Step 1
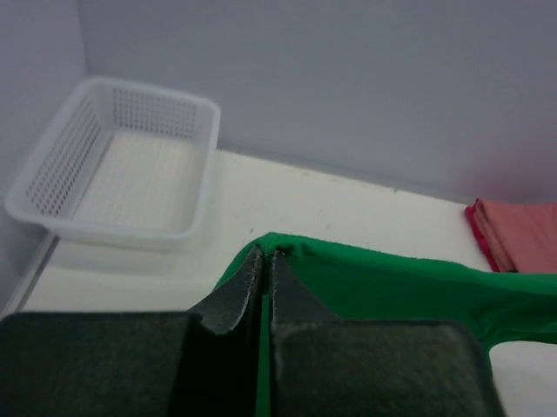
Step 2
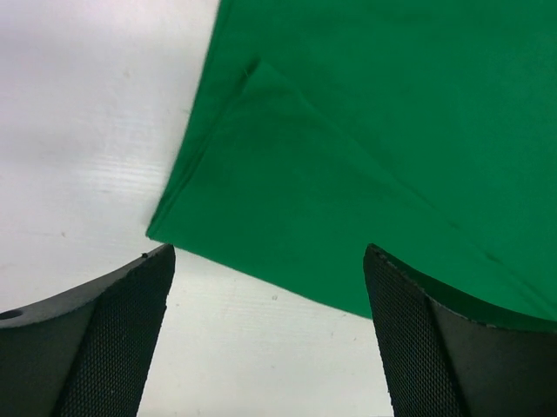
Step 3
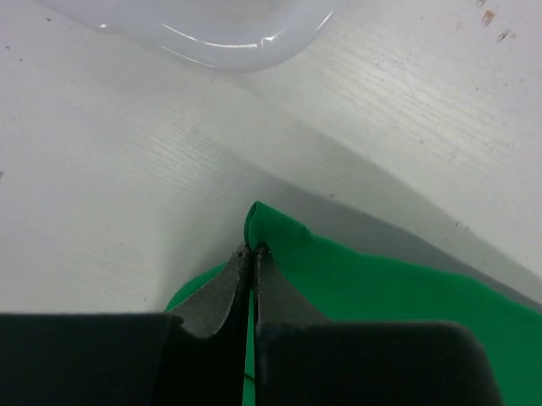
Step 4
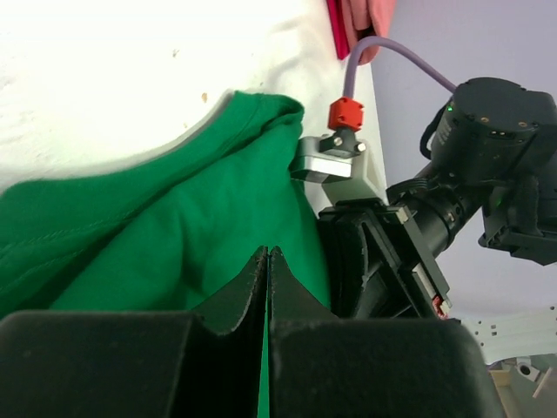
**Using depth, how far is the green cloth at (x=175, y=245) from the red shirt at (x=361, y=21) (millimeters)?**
approx. 369 millimeters

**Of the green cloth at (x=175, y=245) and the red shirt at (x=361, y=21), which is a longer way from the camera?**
the red shirt

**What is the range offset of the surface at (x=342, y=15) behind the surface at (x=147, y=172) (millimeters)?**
approx. 261 millimeters

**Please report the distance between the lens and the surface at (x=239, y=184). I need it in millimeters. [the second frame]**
approx. 220 millimeters

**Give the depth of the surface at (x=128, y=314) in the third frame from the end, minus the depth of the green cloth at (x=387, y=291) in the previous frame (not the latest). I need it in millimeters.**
-147 millimeters

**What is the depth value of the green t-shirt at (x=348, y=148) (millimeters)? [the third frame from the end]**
approx. 223 millimeters

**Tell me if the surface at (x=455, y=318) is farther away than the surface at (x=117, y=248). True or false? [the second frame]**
false

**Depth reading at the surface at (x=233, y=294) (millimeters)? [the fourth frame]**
approx. 93 millimeters

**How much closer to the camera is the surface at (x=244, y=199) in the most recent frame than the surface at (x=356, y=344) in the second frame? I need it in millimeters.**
112 millimeters

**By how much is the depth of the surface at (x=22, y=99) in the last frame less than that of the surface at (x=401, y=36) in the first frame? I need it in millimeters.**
478 millimeters

